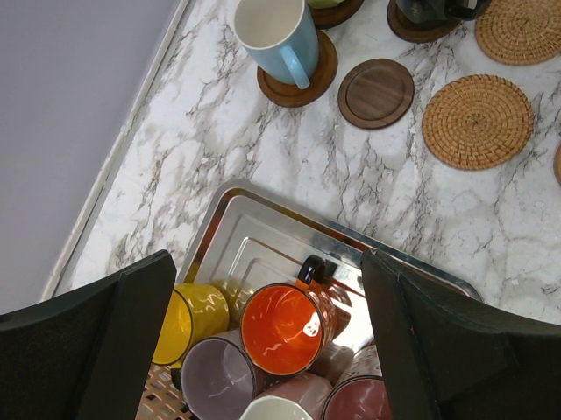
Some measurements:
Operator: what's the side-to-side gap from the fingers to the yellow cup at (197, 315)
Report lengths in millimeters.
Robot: Roughly 87 mm to the left.
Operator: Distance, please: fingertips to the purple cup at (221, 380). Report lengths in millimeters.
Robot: It's 326 mm.
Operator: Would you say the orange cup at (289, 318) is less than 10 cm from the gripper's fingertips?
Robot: no
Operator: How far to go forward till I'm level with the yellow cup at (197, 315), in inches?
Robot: Roughly 3.0 in ahead of the tips.
